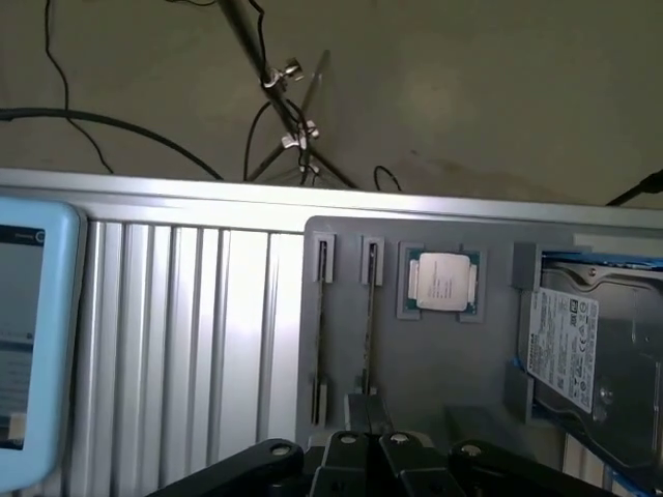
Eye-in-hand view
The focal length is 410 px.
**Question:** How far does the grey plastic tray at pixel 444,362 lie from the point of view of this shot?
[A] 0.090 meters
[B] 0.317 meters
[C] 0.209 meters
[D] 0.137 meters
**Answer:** B

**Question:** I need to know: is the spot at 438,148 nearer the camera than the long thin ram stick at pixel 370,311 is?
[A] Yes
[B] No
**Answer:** B

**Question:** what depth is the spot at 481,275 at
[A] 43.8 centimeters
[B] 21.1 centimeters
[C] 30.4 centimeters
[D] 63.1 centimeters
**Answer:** C

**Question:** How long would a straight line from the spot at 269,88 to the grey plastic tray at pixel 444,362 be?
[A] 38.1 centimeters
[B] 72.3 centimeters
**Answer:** A

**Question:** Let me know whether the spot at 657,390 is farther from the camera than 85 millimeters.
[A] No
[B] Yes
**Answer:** B

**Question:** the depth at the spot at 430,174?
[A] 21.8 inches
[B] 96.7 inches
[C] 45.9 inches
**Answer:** C

